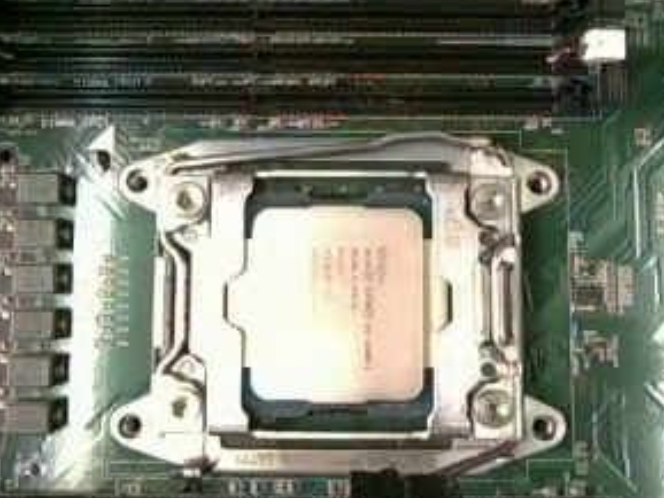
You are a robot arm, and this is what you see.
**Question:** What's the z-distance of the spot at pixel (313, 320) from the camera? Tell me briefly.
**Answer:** Estimated at 0.205 m.

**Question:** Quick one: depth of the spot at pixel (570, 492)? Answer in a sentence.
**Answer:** It's roughly 0.210 m from the lens.

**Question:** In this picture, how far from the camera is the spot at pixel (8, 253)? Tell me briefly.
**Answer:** 0.213 m.

